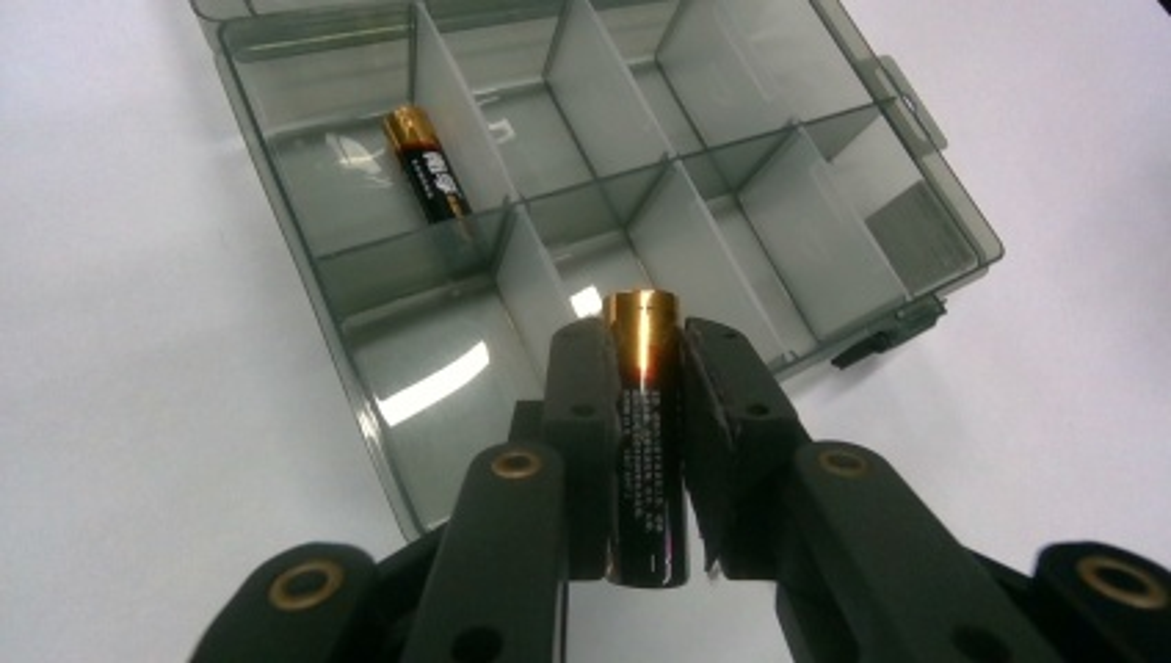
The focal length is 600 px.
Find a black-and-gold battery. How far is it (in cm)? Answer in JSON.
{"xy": [647, 531], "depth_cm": 9.0}
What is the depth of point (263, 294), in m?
0.160
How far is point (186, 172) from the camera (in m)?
0.164
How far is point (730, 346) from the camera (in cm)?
9.3
